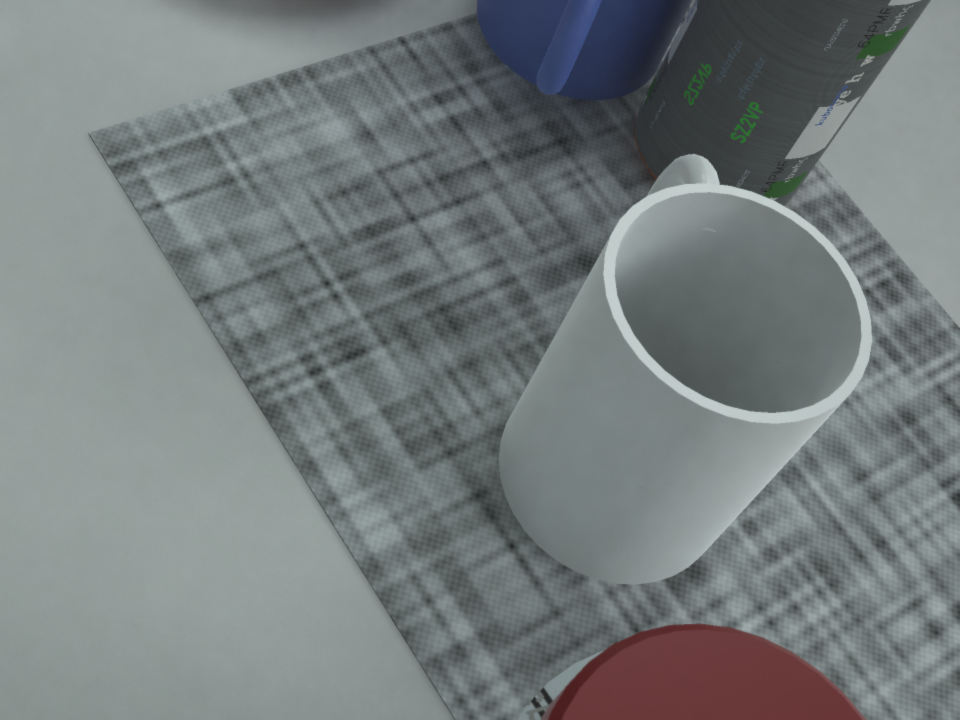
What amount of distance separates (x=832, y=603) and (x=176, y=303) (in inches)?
8.89

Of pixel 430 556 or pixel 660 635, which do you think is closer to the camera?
pixel 660 635

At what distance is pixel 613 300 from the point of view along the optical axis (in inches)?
14.68

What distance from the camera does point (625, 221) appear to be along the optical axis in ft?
1.27

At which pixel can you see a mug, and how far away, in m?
(717,327), 0.448 m

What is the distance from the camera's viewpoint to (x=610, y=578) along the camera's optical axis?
0.44 metres

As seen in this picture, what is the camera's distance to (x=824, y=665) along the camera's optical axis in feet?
1.48

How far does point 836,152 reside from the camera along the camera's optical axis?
1.875ft

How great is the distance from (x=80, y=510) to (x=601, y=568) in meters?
0.15

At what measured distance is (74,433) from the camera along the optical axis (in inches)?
16.87

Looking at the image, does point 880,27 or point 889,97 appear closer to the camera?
point 880,27

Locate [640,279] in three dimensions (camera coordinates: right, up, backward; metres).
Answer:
(0.047, 0.024, -0.433)

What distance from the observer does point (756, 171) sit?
0.51m

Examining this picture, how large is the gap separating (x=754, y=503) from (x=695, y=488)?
88mm

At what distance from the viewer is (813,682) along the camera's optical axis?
0.28 metres

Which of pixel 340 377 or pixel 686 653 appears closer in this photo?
pixel 686 653

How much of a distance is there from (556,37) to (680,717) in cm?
27.5

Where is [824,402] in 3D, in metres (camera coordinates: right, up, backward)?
(0.087, -0.011, -0.373)
